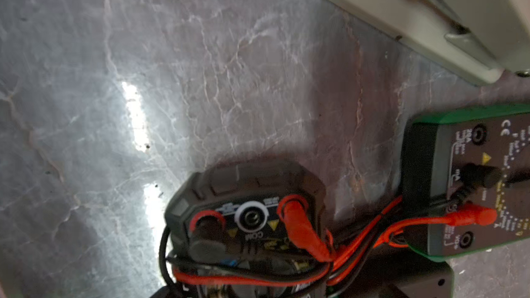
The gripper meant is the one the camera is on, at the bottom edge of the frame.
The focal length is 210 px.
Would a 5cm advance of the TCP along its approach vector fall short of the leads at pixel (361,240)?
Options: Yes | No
No
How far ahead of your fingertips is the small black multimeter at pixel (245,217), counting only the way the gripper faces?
1.1cm
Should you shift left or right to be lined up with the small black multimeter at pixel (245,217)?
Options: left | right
left
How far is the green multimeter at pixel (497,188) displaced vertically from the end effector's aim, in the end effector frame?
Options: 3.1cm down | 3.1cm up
3.1cm up
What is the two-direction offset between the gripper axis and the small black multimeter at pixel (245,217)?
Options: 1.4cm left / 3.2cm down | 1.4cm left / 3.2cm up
1.4cm left / 3.2cm up
